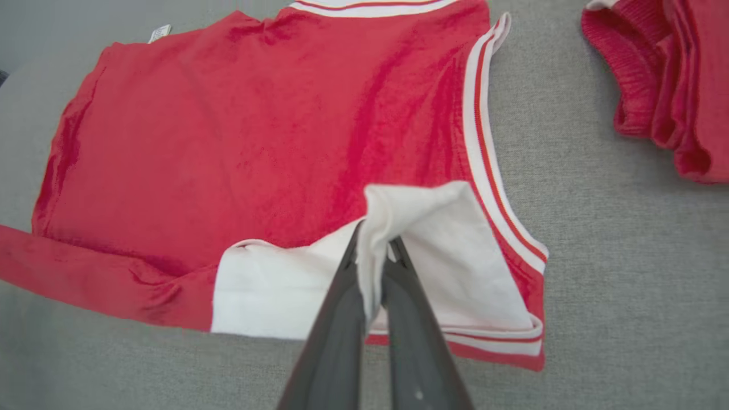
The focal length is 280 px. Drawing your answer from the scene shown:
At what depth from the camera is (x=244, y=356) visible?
0.600 feet

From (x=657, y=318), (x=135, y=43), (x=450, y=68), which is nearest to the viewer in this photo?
(x=657, y=318)

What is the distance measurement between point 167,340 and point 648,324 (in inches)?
11.62

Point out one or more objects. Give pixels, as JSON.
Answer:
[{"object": "white sleeve", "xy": [433, 273]}]

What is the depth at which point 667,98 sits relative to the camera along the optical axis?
0.430 feet

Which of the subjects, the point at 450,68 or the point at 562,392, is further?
the point at 450,68

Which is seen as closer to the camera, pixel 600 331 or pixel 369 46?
pixel 600 331

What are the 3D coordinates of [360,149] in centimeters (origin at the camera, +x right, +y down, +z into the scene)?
(-0.1, -3.6, 19.4)

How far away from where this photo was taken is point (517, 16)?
0.204 m

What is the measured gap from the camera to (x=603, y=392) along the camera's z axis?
0.136m

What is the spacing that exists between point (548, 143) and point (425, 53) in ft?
0.346

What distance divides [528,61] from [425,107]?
80 millimetres

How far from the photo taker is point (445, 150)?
0.589 feet

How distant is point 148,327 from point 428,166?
23.2 centimetres

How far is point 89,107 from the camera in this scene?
0.929 feet

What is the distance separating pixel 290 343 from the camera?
17.8cm

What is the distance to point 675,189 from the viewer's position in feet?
0.487

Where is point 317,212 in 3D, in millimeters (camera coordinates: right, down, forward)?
(-30, 7, 189)
